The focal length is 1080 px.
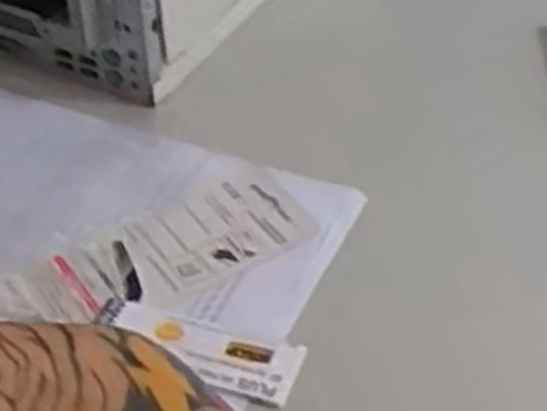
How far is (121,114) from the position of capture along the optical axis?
2.328 feet

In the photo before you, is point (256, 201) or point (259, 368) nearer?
point (259, 368)

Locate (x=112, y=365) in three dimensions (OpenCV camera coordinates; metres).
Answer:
(-0.050, 0.050, 0.343)

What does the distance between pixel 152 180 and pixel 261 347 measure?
0.181m

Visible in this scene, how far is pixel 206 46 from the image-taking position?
2.511ft

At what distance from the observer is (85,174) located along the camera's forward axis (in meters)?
0.709

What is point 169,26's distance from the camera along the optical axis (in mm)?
696

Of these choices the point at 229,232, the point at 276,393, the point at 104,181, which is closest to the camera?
the point at 276,393

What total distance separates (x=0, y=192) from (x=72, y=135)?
67 millimetres

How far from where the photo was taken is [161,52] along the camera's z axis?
27.89 inches

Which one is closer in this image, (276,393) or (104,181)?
(276,393)

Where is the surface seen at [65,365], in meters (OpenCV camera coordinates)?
(-0.064, 0.049, 0.342)

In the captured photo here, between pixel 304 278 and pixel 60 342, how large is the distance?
0.797 ft

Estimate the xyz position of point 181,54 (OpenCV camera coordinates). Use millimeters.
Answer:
(-61, -102, 727)

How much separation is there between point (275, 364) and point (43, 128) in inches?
10.93

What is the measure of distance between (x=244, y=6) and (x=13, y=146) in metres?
0.191

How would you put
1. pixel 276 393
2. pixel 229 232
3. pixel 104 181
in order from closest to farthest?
pixel 276 393 < pixel 229 232 < pixel 104 181

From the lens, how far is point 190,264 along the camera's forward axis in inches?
23.41

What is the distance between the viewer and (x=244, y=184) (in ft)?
2.112

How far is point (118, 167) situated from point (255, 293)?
16.8 cm

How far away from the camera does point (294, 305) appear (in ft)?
1.840

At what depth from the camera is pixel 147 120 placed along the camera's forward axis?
706mm

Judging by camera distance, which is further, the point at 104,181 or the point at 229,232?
the point at 104,181
